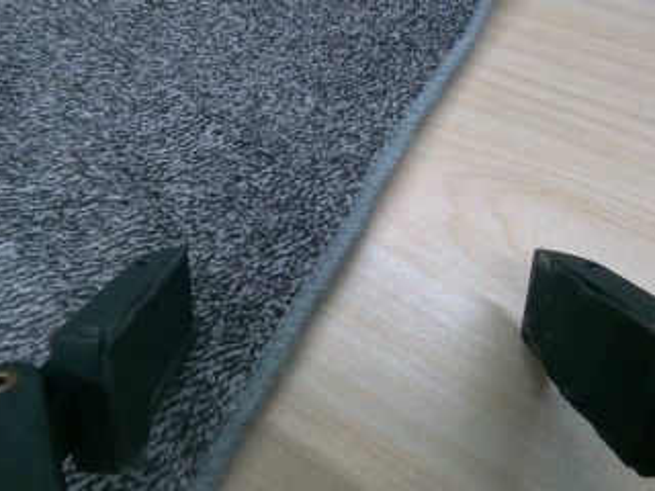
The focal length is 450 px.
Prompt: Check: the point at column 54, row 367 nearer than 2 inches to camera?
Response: No

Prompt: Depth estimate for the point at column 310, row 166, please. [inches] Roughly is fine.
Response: 4 inches, roughly.

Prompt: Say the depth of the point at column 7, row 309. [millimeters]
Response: 93 millimeters, roughly.

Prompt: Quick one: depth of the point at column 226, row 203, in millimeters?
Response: The camera is 105 millimeters from the point at column 226, row 203.

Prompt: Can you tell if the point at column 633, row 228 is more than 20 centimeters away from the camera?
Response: No

